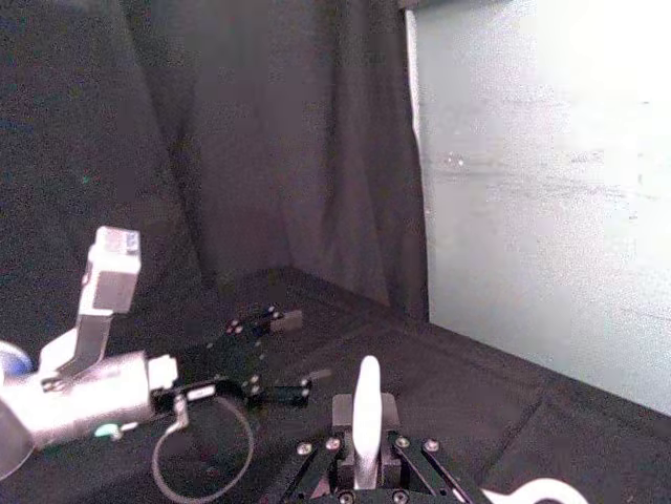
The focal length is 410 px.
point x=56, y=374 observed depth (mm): 291
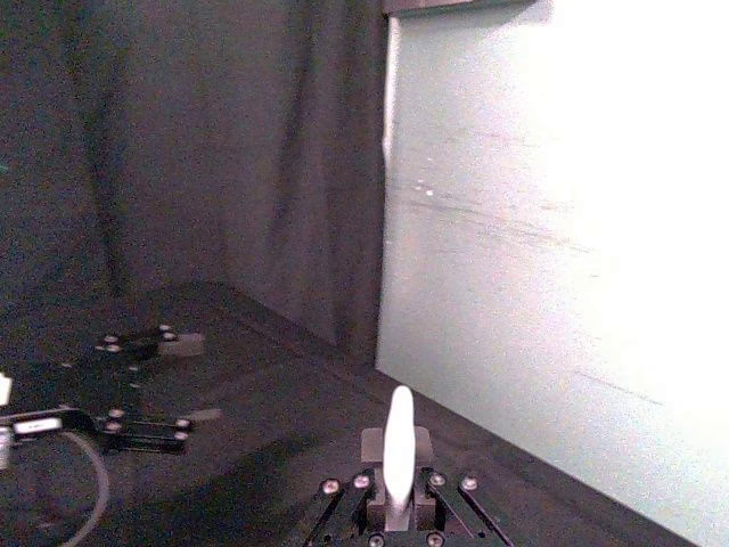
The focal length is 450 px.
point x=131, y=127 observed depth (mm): 663
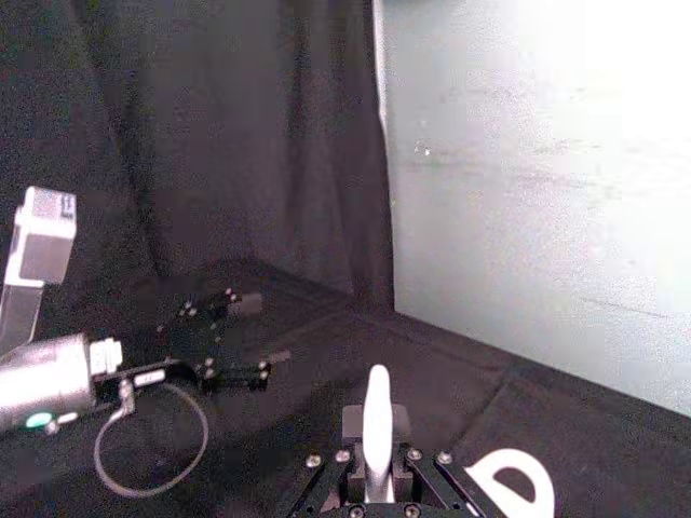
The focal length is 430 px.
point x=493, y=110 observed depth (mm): 723
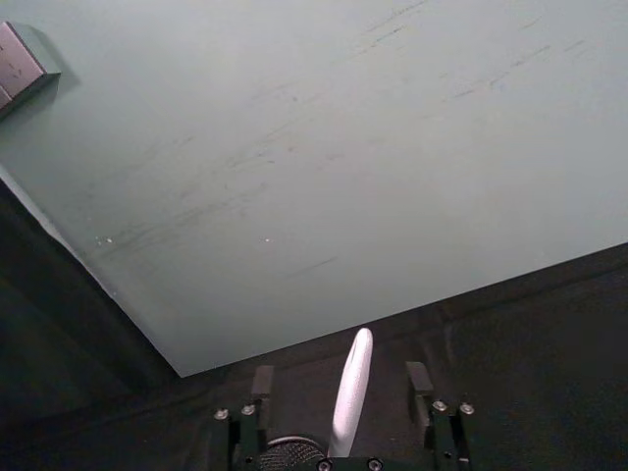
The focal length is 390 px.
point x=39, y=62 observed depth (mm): 631
